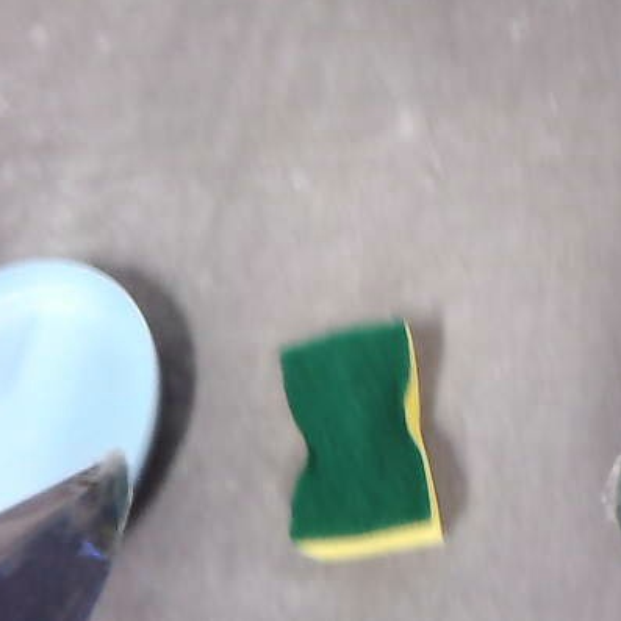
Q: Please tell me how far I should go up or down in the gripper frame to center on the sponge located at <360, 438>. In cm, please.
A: 8.7 down
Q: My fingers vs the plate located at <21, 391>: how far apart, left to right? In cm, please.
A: 22.0 to the left
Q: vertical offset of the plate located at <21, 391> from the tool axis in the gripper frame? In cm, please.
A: 11.7 down
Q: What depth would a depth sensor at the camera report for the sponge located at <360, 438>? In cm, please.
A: 32.3
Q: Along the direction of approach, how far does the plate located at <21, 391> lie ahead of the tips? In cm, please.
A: 28.5
